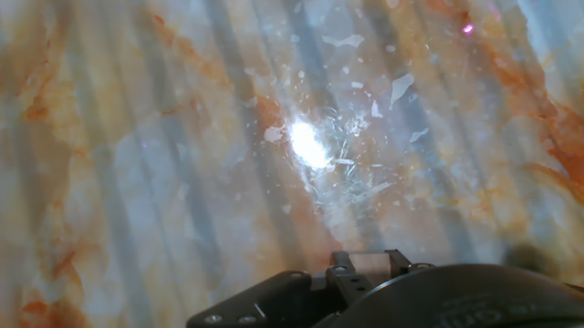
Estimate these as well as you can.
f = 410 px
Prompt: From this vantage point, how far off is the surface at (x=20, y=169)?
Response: Around 24.6 cm.

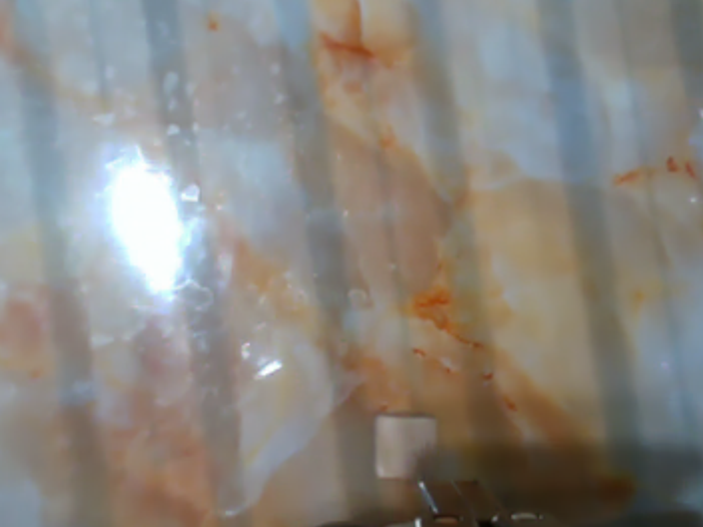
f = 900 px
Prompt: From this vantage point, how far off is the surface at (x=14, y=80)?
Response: Around 30.6 cm.

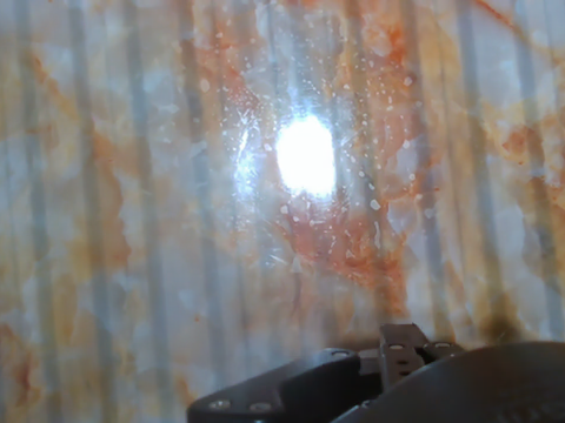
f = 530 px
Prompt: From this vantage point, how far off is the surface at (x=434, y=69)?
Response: Around 43.2 cm.

